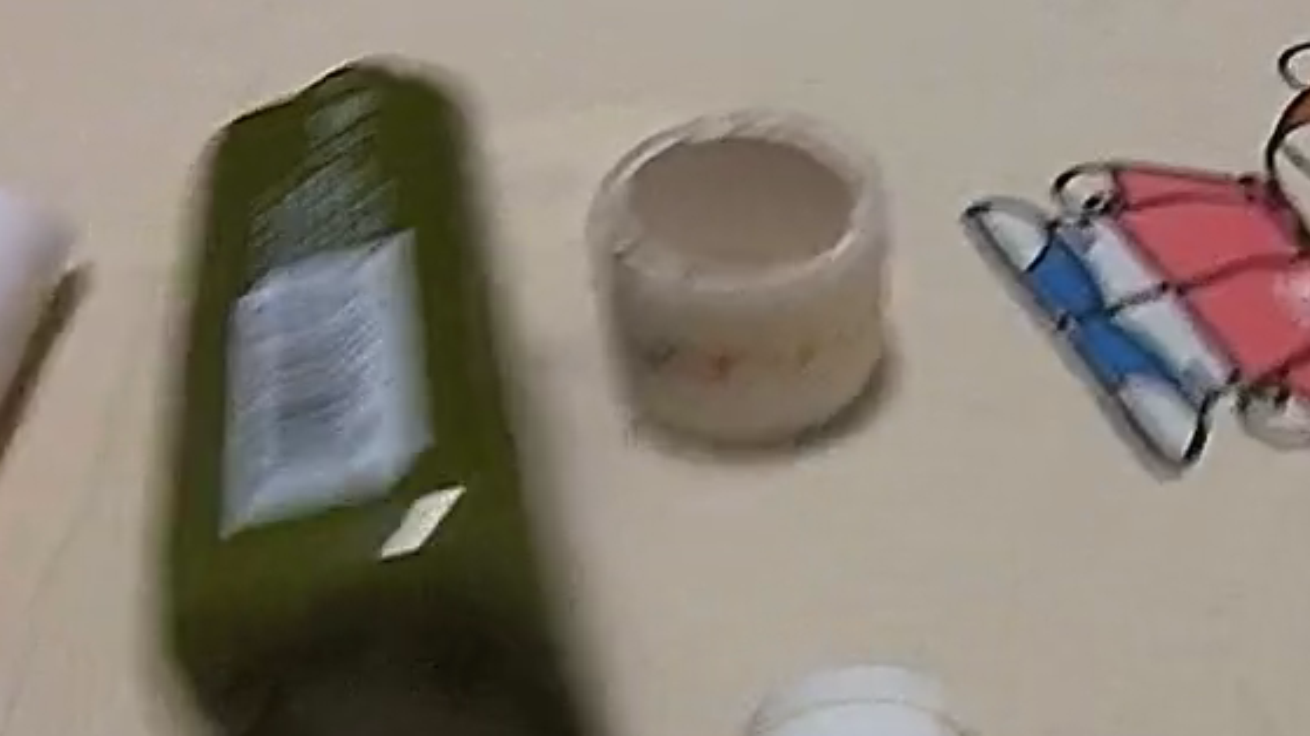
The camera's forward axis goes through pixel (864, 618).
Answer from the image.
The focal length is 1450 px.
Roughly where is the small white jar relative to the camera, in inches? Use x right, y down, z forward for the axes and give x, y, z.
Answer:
-0.5, -1.3, 6.0
